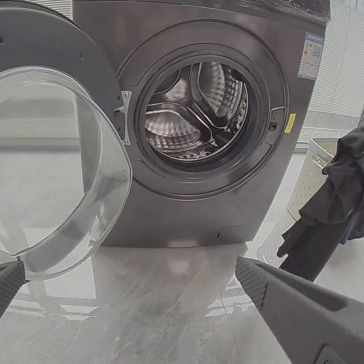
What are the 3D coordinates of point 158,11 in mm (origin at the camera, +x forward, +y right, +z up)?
(357, -30, 326)

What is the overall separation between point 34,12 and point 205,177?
0.540 meters

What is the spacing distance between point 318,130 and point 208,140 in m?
1.323

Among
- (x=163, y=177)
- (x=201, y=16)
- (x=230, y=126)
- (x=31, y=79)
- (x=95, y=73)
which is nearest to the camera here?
(x=31, y=79)

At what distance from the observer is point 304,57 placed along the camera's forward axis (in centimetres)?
48.0

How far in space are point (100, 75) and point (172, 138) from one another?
54.5 centimetres

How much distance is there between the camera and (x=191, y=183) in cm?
63.0

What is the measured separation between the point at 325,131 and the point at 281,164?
146.0 cm

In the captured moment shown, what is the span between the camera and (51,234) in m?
0.351

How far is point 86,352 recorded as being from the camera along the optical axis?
18.22 inches

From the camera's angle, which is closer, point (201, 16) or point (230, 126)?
point (201, 16)

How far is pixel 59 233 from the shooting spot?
0.364m

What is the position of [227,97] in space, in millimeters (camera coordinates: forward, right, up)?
(819, 179, 314)

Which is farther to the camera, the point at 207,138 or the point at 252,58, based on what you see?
the point at 207,138

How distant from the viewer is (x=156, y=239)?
742mm

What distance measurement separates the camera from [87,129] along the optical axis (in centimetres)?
31.9

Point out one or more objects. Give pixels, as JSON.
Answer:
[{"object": "garment", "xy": [344, 189]}]

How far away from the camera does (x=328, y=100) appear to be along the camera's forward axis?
1576 mm
